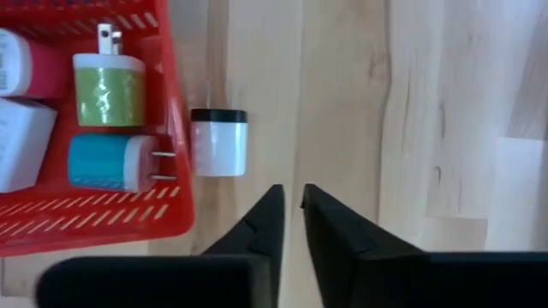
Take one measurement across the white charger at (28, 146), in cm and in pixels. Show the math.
True size ≈ 4.8 cm
Endpoints: (28, 100), (28, 186)
Apparent size = 186 - 100 = 86 px
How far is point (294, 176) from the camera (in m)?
0.18
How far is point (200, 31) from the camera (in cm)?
16.7
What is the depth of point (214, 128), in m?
0.14
